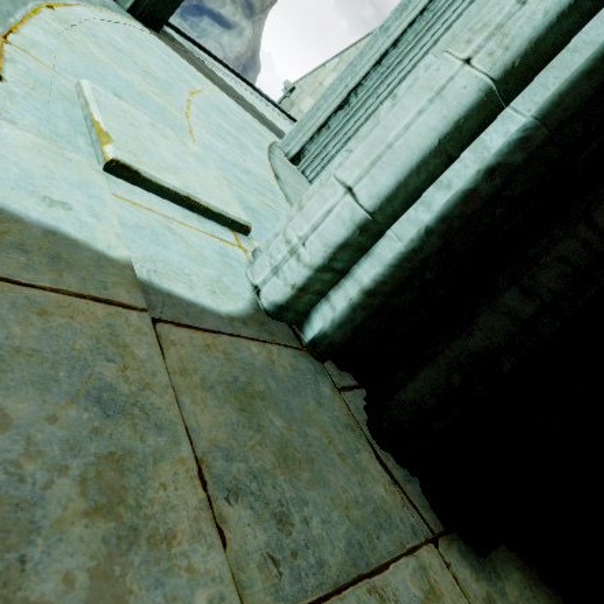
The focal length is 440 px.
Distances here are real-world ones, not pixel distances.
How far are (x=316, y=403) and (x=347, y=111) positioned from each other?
172 inches

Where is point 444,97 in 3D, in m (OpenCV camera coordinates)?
(0.54, -0.77, 1.53)

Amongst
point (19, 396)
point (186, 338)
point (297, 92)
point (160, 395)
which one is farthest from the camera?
point (297, 92)

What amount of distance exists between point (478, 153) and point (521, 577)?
1.62 metres

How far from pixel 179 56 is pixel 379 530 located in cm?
581

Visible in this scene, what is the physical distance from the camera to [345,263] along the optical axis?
182 centimetres

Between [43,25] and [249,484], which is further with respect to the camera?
[43,25]

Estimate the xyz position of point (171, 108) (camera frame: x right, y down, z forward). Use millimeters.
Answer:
(-962, -1455, 3259)

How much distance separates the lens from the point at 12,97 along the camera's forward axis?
5.69ft

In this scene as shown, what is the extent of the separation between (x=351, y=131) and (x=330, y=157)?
1.34ft

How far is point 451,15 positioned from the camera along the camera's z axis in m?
4.47

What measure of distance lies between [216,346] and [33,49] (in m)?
1.92

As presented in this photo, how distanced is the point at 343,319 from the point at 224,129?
298 centimetres

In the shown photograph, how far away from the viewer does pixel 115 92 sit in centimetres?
263

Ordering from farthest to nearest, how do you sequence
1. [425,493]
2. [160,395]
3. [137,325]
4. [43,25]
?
[43,25]
[425,493]
[137,325]
[160,395]

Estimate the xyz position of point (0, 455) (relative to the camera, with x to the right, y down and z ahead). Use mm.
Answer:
(-475, 238, 798)

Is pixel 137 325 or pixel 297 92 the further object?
pixel 297 92

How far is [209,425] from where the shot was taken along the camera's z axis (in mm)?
1188

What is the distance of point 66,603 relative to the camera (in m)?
0.72

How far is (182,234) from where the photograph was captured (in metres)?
1.88

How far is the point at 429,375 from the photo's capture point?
5.38 feet

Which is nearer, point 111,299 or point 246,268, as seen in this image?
point 111,299

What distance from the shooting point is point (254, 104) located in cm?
743
